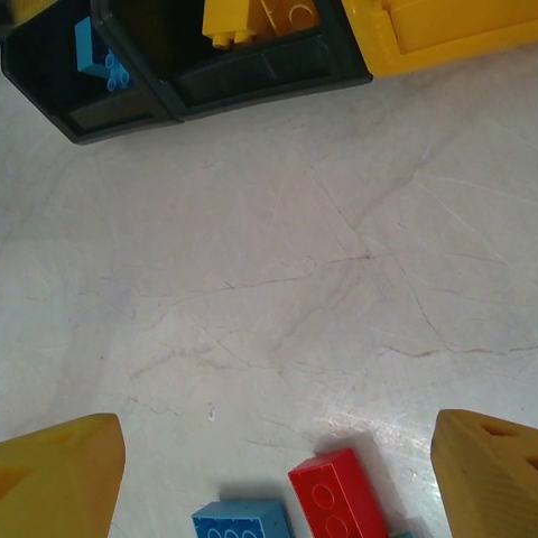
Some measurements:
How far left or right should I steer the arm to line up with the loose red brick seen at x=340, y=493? 0.033 m right
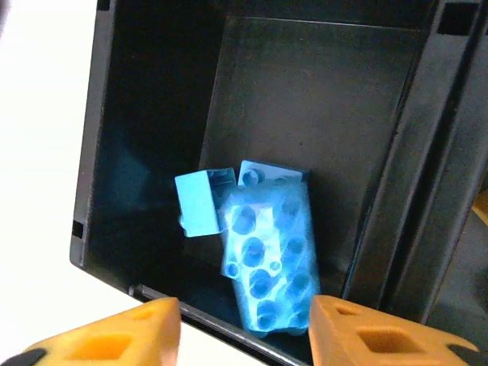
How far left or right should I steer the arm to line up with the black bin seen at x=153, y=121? 0.042 m left
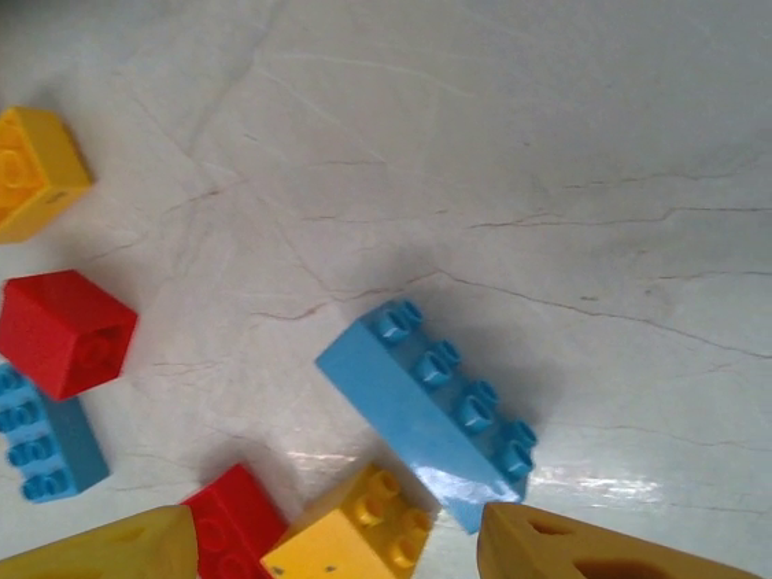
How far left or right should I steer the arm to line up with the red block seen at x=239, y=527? 0.033 m left
